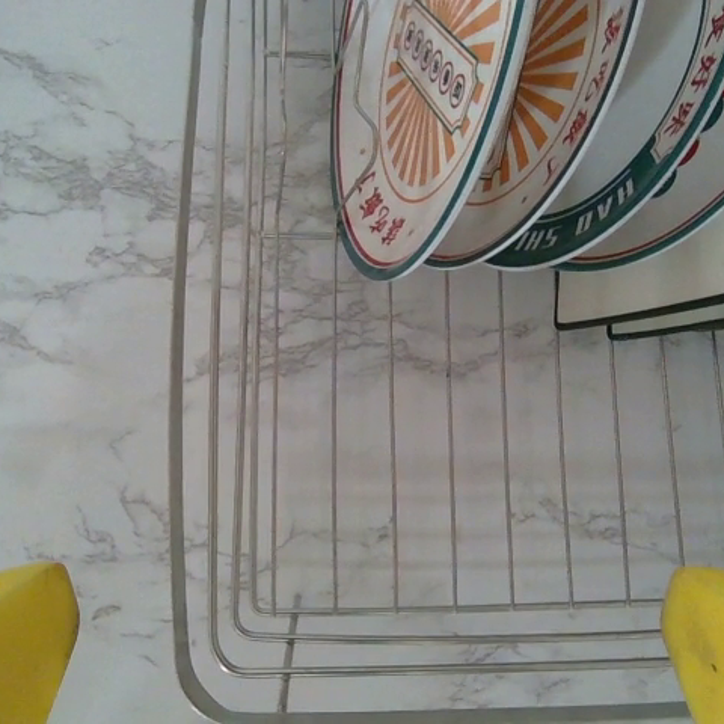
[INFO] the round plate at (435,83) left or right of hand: right
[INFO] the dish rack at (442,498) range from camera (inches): 12.8
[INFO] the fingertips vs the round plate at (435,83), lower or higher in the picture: lower
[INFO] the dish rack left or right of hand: right
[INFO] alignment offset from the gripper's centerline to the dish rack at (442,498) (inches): 1.5 to the right, then 5.1 down
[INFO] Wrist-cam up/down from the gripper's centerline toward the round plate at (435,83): up
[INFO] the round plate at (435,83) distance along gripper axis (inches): 8.3
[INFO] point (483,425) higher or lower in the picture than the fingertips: higher
